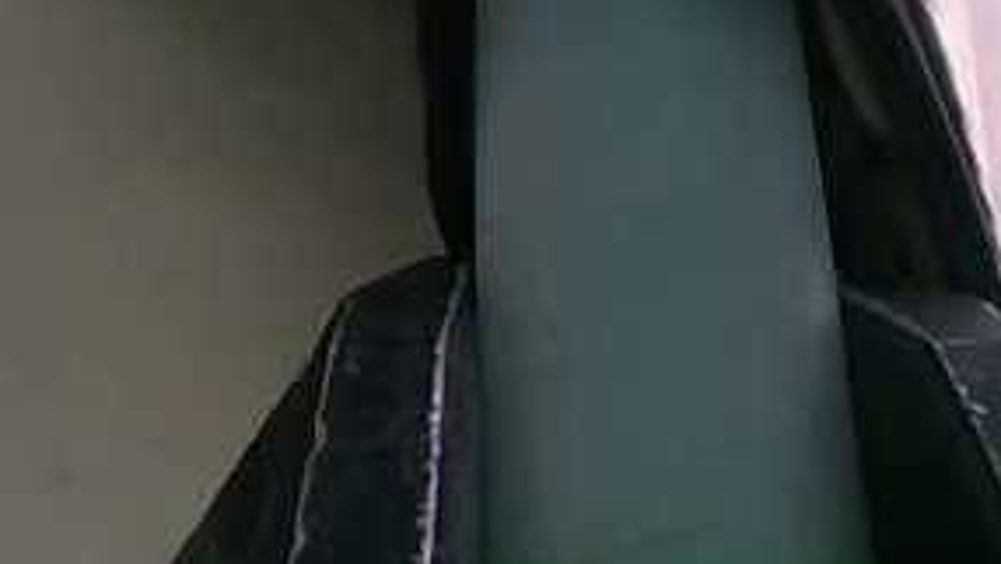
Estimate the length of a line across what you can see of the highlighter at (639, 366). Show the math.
Actual size ≈ 2.2 cm
Opposite edges: (485, 367), (842, 365)
Apparent size = √((842 − 485)² + (367 − 365)²) = 357 px
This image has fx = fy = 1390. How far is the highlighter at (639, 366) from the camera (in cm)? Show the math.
Depth = focal length × actual size / apparent size = 1390 × 2.2 / 357 = 8.6 cm
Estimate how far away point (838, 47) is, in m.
0.098
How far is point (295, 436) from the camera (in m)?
0.074
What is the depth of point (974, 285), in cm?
9.5
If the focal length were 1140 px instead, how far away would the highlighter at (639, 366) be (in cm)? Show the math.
Depth = focal length × actual size / apparent size = 1140 × 2.2 / 357 = 7.0 cm
